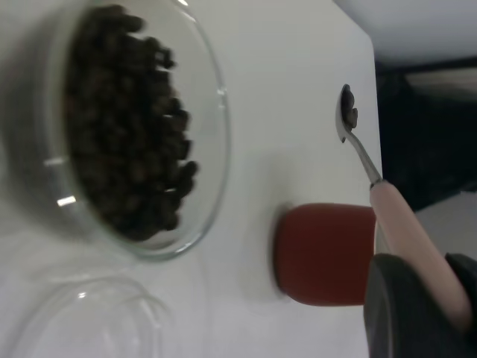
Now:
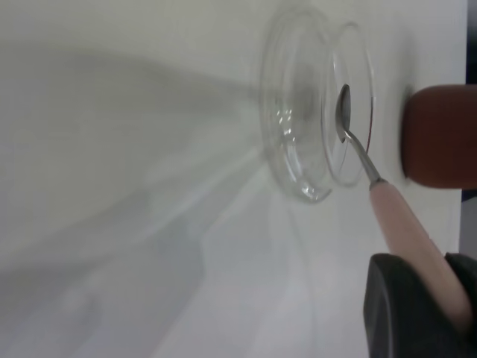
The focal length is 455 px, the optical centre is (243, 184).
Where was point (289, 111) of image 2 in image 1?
out of view
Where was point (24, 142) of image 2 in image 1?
out of view
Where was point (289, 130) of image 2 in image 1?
out of view
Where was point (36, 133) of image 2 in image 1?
out of view
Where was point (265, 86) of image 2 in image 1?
out of view
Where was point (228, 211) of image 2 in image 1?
out of view
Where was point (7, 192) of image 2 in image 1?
out of view
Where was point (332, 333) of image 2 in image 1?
out of view
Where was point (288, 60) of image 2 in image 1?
[57, 338]
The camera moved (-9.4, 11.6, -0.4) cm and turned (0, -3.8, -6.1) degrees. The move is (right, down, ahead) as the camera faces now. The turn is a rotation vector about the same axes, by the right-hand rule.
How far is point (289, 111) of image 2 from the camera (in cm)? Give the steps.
Same point in image 1: out of view, so can't triangulate
Depth ≈ 21.2 cm
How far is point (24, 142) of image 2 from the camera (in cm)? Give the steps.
Same point in image 1: out of view, so can't triangulate
Depth ≈ 10.1 cm
